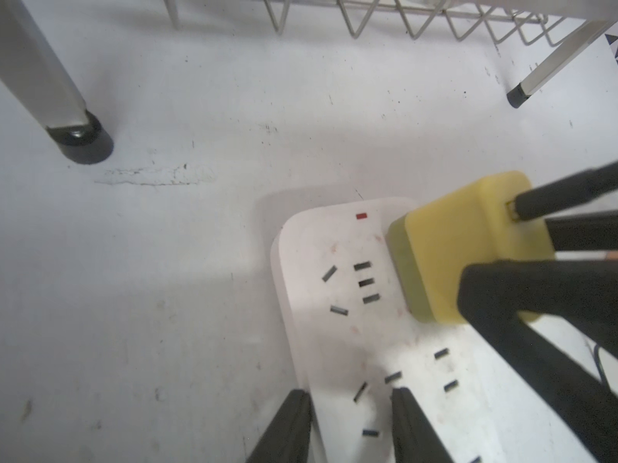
<question>What's the range from the camera to the spot at pixel (99, 386), in centimeters?</question>
<answer>9.1 centimetres</answer>
<question>What's the range from the camera to the spot at pixel (132, 252), in centimeters?</question>
<answer>10.4 centimetres</answer>
<question>What's the range from the camera to the spot at pixel (325, 425), in centimeters?</question>
<answer>8.3 centimetres</answer>
<question>What's the range from the camera to the spot at pixel (518, 151), in centimeters?</question>
<answer>20.6 centimetres</answer>
